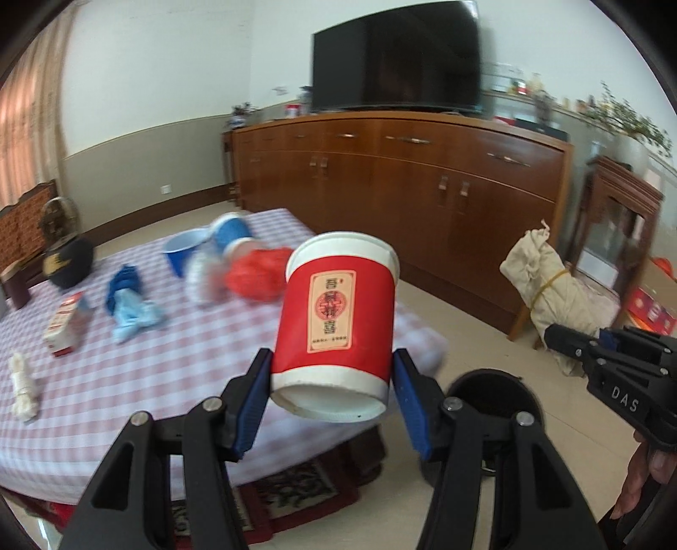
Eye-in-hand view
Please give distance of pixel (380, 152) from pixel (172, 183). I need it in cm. 216.2
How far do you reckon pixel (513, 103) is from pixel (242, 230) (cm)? 130.2
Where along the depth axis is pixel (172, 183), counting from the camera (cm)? 209.4
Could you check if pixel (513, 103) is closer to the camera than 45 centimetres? No.
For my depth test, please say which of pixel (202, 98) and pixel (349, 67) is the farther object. pixel (202, 98)
